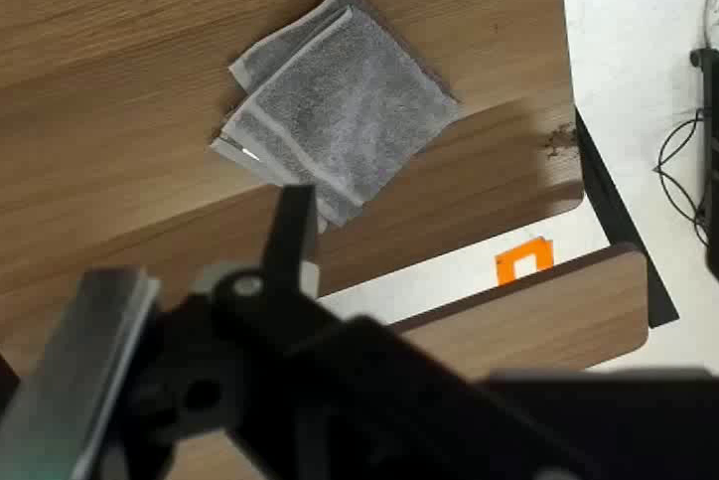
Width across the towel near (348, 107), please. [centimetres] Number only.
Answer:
18.6
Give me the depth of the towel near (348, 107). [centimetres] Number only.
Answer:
66.9
